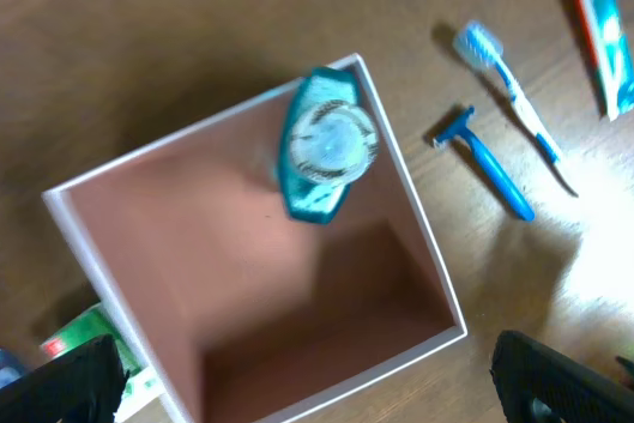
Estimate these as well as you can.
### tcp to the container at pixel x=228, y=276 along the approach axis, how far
The container at pixel x=228, y=276 is 19.8 centimetres ahead.

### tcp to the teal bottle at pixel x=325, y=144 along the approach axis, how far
The teal bottle at pixel x=325, y=144 is 6.8 centimetres ahead.

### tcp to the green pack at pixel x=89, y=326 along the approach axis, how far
The green pack at pixel x=89, y=326 is 15.4 centimetres ahead.

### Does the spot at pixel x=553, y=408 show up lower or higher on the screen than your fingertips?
The spot at pixel x=553, y=408 is lower in the picture.

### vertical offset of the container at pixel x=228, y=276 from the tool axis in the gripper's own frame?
Move 11.5 centimetres down.

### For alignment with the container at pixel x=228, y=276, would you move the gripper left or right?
I'm going with left.

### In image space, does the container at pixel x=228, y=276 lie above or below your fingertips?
The container at pixel x=228, y=276 appears above the fingertips in the picture.

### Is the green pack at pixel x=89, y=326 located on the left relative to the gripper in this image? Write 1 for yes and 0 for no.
1

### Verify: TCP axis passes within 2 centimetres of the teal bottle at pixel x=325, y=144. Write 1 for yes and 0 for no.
0

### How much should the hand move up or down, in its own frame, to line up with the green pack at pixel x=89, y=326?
It's 13.1 centimetres down in the gripper's frame.

